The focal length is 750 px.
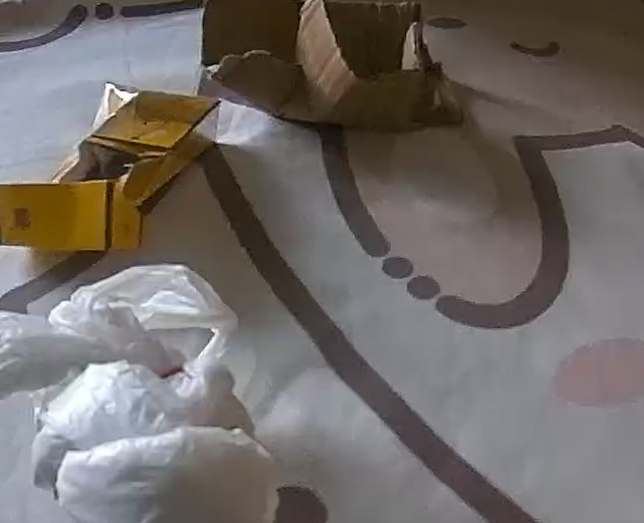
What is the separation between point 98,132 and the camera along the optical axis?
290 millimetres

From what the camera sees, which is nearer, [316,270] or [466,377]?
[466,377]

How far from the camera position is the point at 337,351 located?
260mm

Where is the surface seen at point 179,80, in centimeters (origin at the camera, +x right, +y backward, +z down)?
(-7.2, -38.1, -9.7)

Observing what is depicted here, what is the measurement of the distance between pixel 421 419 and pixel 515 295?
0.070 meters

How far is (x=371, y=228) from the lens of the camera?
30.6 centimetres

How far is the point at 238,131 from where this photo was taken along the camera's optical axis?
0.348 metres

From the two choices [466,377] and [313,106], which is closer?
[466,377]

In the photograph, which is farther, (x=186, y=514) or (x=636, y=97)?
(x=636, y=97)

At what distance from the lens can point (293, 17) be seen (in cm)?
34.5

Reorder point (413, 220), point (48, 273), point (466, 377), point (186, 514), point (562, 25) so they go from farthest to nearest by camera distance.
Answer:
point (562, 25) > point (413, 220) > point (48, 273) > point (466, 377) > point (186, 514)

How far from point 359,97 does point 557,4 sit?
22.8 cm

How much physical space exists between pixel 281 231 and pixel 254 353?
0.063 meters

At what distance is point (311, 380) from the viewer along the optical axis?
0.251 m

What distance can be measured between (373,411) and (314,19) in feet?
0.580

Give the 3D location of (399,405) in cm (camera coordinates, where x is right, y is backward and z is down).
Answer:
(2.6, -24.5, 4.7)

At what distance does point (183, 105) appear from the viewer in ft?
1.040

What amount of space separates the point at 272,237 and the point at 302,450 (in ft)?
0.322

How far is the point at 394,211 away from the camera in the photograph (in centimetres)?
31.4

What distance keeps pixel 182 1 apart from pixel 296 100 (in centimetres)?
16.0

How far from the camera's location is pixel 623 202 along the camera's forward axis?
0.327 meters

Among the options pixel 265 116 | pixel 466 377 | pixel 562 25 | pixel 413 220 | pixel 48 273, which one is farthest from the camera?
pixel 562 25

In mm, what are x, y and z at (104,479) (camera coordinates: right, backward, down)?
(-33, -107, 33)
